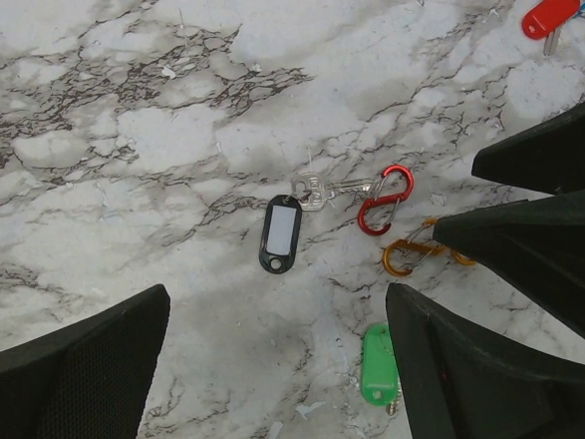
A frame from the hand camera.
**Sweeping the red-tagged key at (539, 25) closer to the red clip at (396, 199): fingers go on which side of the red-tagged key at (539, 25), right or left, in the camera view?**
Right

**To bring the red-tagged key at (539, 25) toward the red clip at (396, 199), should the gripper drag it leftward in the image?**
Yes

